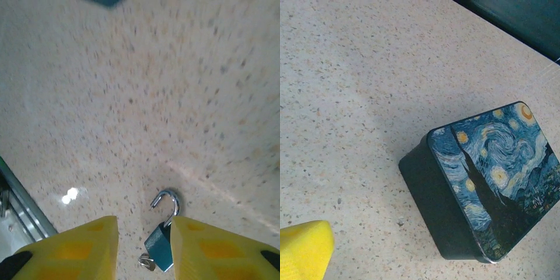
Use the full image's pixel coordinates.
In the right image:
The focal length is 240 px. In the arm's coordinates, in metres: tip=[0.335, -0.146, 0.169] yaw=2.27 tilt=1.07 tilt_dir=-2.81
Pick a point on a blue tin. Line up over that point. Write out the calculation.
Blue tin: at (495, 177)
Where the gripper would land: (351, 254)
Gap right in the image ≈ 0.105 m
Gap up in the image ≈ 0.071 m
Image right, in the arm's axes = (cos(yaw), sin(yaw)) = (cos(2.27), sin(2.27)) = (-0.644, 0.765)
Image up, in the arm's axes = (-sin(yaw), cos(yaw)) = (-0.765, -0.644)
Move = gap right × image right + gap up × image up = 0.105 × (-0.644, 0.765) + 0.071 × (-0.765, -0.644) = (-0.122, 0.035) m
Goal = tip + move = (0.335, -0.146) + (-0.122, 0.035) = (0.213, -0.111) m
Distance to move = √((-0.122)² + 0.035²) = 0.127 m
Already lined up (within 0.02 m)? 0.127 ≥ 0.02, so no
